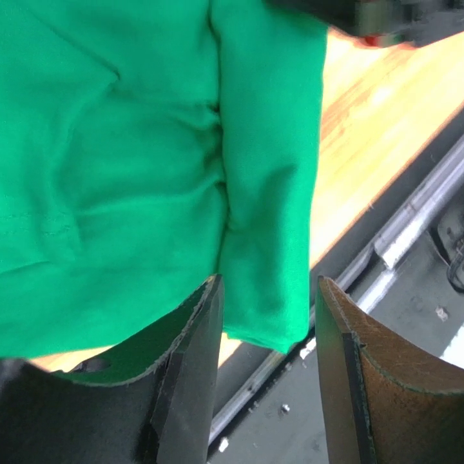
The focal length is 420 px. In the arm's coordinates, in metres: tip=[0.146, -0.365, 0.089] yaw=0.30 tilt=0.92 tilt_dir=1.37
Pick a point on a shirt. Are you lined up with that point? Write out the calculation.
Shirt: pixel (48, 174)
Going straight down, the gripper lands at: (196, 262)
Gap right in the image ≈ -0.065 m
Gap up in the image ≈ 0.041 m
Image right, in the arm's axes = (cos(yaw), sin(yaw)) = (cos(0.30), sin(0.30)) = (0.955, 0.296)
Image up, in the arm's axes = (-sin(yaw), cos(yaw)) = (-0.296, 0.955)
Move = gap right × image right + gap up × image up = -0.065 × (0.955, 0.296) + 0.041 × (-0.296, 0.955) = (-0.074, 0.020) m
New position = tip + move = (0.146, -0.365) + (-0.074, 0.020) = (0.072, -0.345) m
Length of the move = √((-0.074)² + 0.020²) = 0.077 m
Lined up (within 0.02 m)? 0.077 ≥ 0.02, so no
